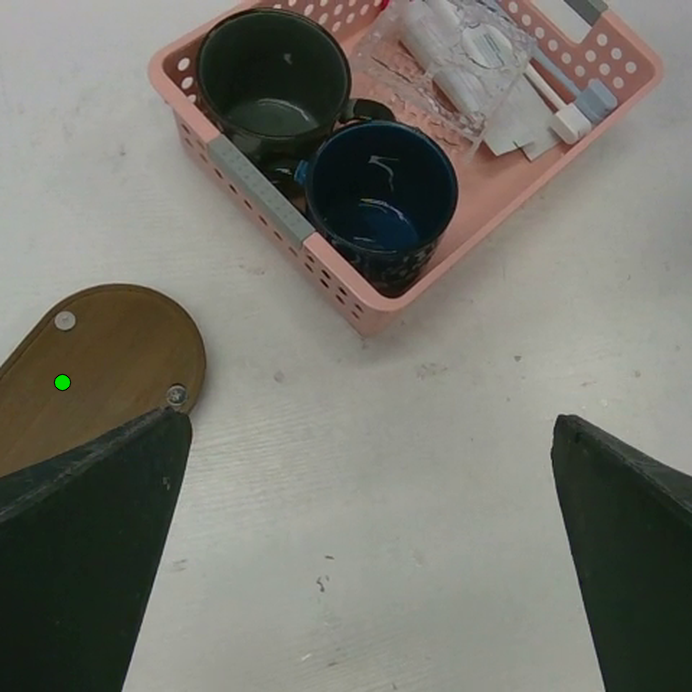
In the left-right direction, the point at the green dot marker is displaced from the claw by 18.1 cm left.
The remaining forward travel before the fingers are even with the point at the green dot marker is 12.6 cm.
